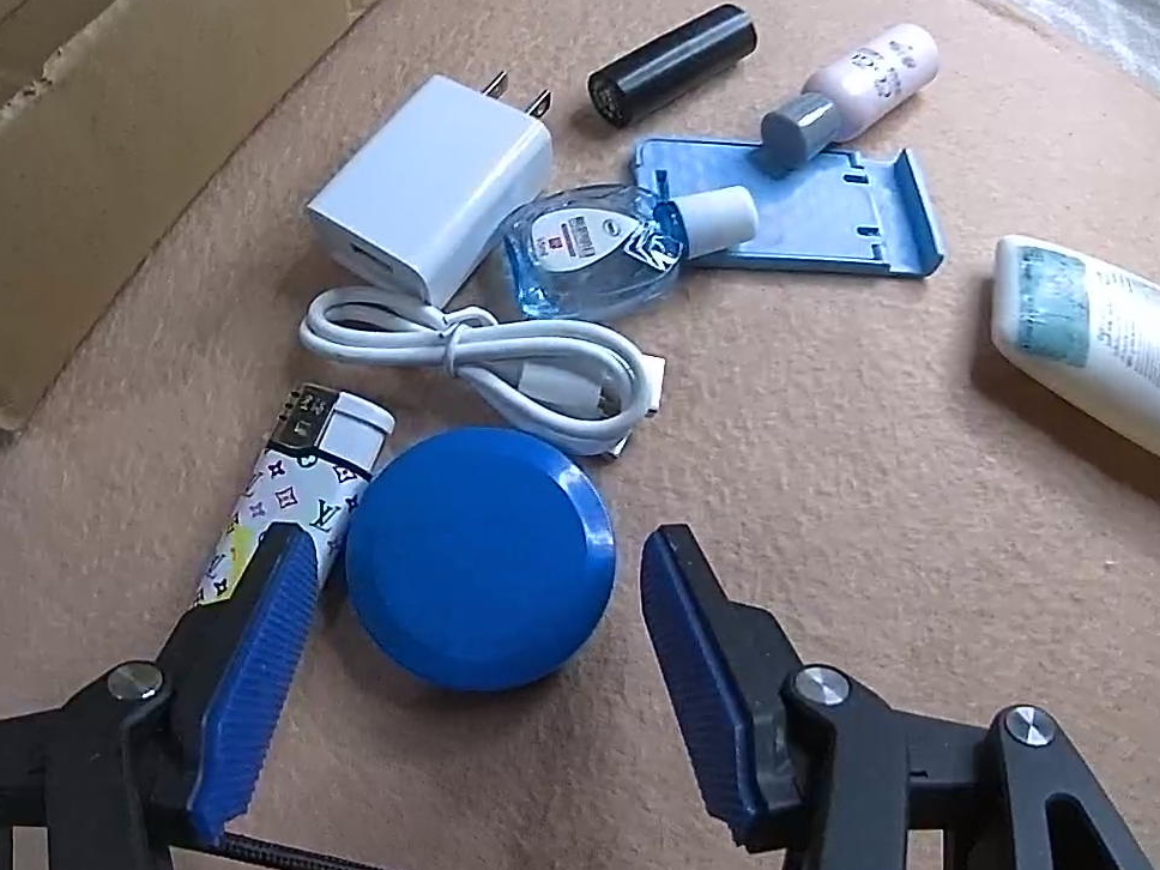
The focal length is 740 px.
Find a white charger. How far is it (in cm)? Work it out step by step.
Location: (437, 188)
Edge pixels: (371, 135), (500, 241)
Apparent span = sqrt((500 - 371)^2 + (241 - 135)^2) = 167 px
Actual span: about 3.8 cm
Depth = focal length * actual span / apparent span = 740 * 3.8 / 167 = 16.8 cm
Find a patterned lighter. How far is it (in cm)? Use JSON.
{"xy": [294, 494], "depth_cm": 14.0}
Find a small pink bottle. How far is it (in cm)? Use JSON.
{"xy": [863, 86], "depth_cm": 16.4}
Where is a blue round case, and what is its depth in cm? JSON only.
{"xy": [479, 554], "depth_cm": 12.8}
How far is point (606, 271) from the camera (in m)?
0.15
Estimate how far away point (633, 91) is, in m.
0.17
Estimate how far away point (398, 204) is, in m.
0.15
